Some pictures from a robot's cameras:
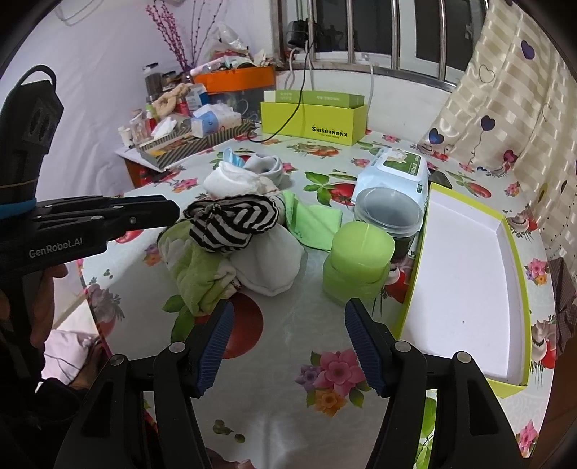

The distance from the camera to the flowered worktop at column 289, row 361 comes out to 15.7cm.
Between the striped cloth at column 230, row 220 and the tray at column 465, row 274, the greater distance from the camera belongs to the tray.
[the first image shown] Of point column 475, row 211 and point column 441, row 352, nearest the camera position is point column 441, row 352.
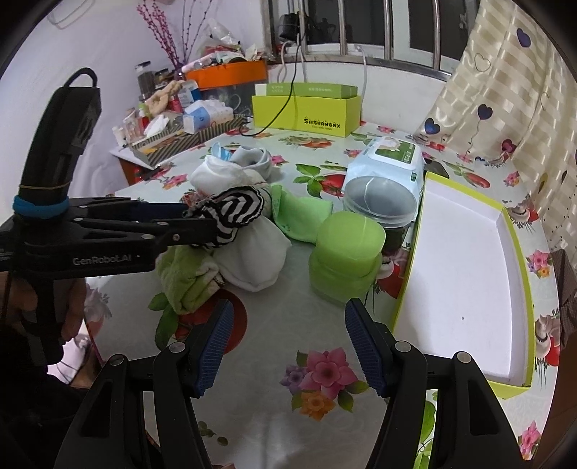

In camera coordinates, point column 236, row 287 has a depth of 19.6cm.
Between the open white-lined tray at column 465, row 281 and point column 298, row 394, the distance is 19.7cm.
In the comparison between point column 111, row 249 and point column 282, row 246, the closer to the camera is point column 111, row 249.
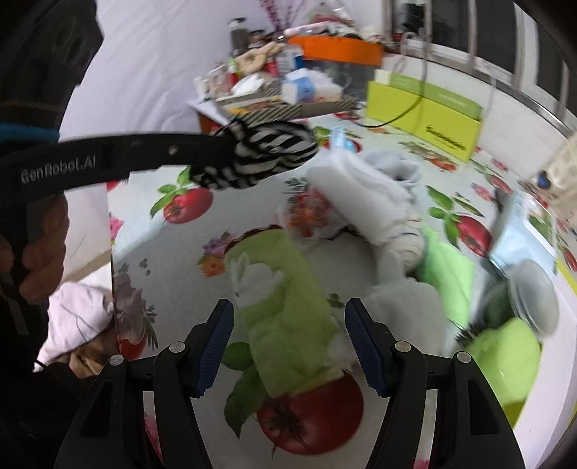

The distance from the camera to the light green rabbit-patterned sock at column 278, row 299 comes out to 13.0cm.
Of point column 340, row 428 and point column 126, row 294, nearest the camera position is point column 340, row 428.
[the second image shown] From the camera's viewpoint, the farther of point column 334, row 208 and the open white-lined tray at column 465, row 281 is point column 334, row 208.
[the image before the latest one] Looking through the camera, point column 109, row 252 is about 8.4cm away.
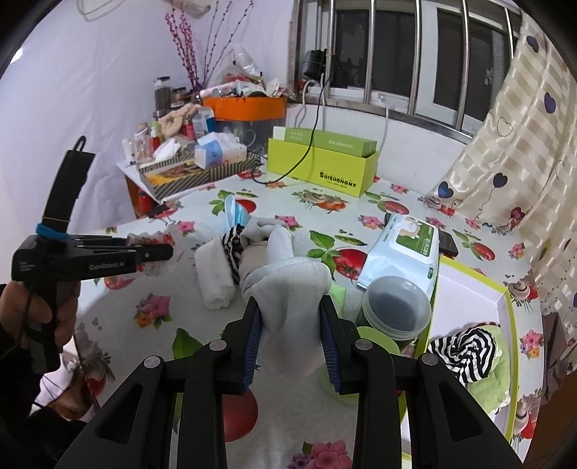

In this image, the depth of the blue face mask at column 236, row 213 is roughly 34.2cm.
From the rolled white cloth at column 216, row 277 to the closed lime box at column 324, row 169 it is 38.1cm.
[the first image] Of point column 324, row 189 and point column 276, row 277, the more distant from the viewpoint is point column 324, row 189.
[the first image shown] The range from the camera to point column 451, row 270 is 20.7cm.
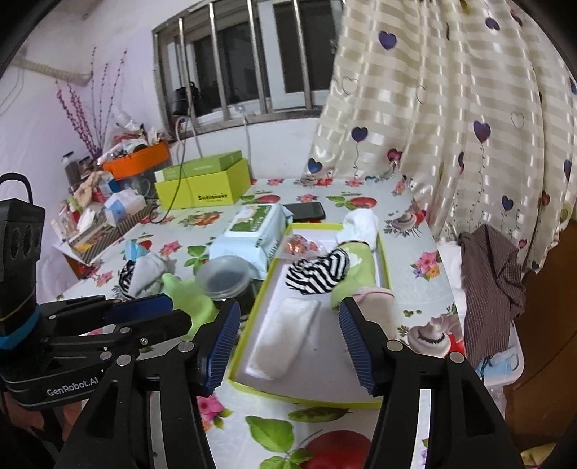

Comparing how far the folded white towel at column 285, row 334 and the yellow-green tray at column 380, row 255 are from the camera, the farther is the yellow-green tray.
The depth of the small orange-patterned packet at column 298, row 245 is 33.0cm.
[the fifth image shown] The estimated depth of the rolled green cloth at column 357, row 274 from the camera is 26.4cm.
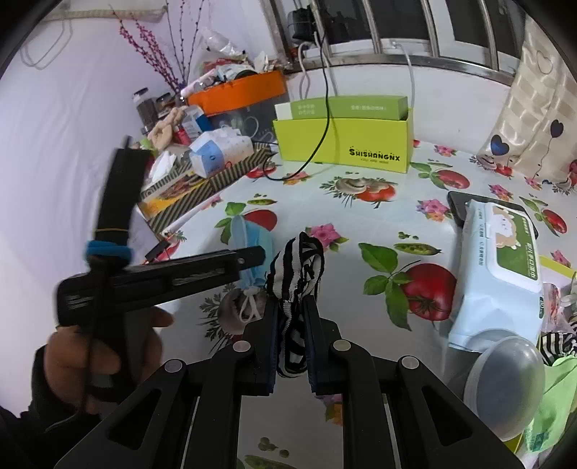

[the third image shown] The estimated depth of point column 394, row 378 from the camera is 6.1cm.
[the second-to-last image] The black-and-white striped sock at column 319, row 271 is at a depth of 27.9cm.
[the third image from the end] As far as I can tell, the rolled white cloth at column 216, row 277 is 24.3cm from the camera.
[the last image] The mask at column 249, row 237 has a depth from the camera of 23.8cm.
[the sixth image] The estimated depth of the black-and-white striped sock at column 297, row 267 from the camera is 11.5cm.
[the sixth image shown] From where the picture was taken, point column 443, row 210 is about 25.1cm away.
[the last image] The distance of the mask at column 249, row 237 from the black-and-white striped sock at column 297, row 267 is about 13.2cm.
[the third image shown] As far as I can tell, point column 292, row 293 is 12.8cm from the camera.
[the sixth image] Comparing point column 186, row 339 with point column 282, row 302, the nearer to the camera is point column 282, row 302.
